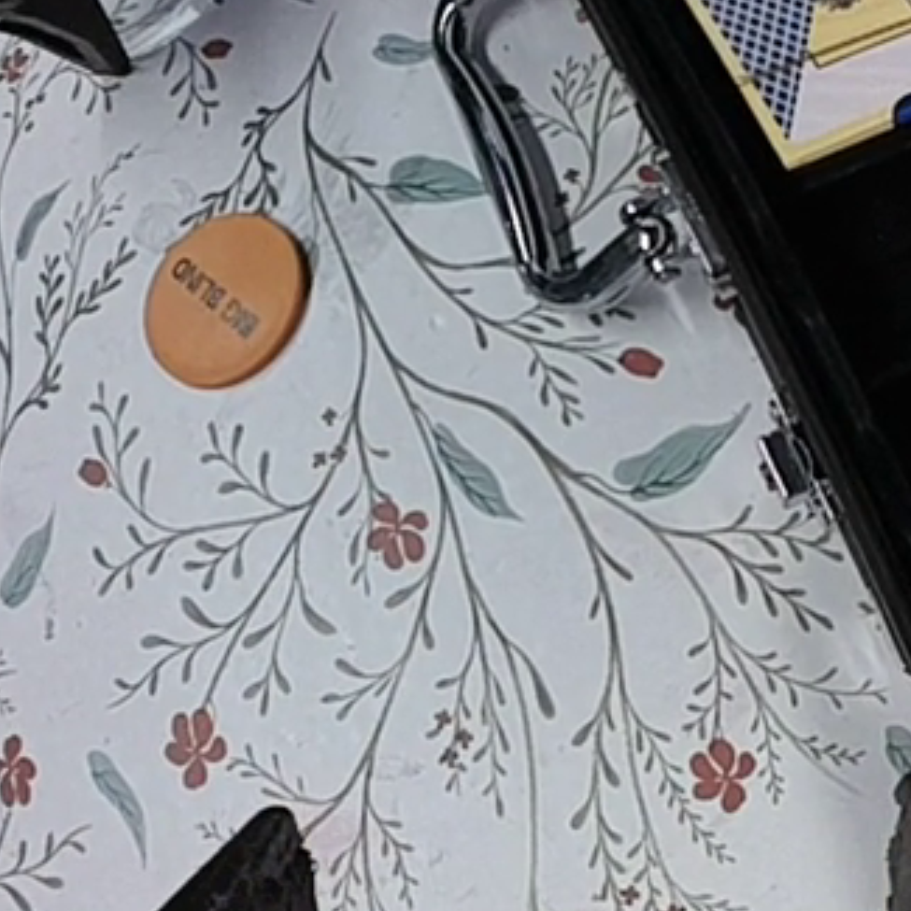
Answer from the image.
direction to move the case handle to reach the orange disc, left or right: left
Vertical direction in the photo, the case handle to the orange disc: down.
